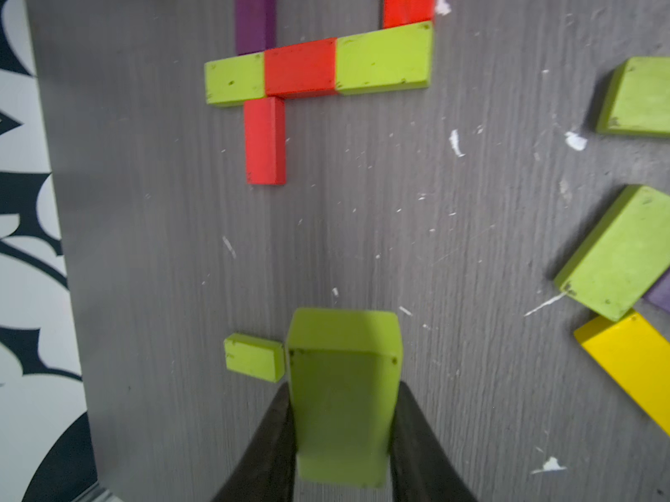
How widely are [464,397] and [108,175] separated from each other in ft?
1.419

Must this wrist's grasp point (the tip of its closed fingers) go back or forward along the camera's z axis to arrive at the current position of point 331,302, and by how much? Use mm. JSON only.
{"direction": "forward", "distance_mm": 137}

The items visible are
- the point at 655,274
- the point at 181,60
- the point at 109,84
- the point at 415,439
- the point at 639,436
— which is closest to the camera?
the point at 415,439

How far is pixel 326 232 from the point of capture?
224mm

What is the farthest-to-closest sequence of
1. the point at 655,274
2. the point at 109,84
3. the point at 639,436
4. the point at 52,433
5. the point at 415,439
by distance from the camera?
the point at 52,433
the point at 109,84
the point at 639,436
the point at 655,274
the point at 415,439

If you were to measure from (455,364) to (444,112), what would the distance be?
0.159m

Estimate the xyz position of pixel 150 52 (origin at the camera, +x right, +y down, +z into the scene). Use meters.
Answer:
(-0.182, -0.183, 0.272)

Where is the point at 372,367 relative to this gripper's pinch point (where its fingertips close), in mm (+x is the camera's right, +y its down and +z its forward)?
(8, -19, -24)

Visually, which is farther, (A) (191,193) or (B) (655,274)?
(A) (191,193)

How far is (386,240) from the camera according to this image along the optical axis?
0.203 meters

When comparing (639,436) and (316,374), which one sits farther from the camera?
(639,436)

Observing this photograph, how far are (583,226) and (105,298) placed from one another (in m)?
0.523

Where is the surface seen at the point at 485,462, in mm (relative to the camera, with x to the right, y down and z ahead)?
(108, 141, 203)

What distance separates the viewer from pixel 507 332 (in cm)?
18.0

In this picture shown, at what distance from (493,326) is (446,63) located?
0.158 meters

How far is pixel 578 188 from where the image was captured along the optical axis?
15.1 cm

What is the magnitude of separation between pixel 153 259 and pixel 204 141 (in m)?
0.154

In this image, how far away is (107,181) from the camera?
344 millimetres

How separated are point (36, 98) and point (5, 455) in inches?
19.30

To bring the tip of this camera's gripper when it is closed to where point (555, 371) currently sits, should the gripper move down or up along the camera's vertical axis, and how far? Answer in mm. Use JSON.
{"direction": "down", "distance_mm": 22}

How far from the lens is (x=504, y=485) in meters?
0.200

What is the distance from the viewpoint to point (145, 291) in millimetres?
349

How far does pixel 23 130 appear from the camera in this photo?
1.267 ft

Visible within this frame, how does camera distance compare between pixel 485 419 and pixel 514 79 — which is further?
pixel 485 419

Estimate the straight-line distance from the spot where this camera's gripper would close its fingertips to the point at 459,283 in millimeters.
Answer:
124

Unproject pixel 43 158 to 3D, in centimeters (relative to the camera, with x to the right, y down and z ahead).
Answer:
(-42.1, -12.5, 40.6)

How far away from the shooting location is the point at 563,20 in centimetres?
14.1
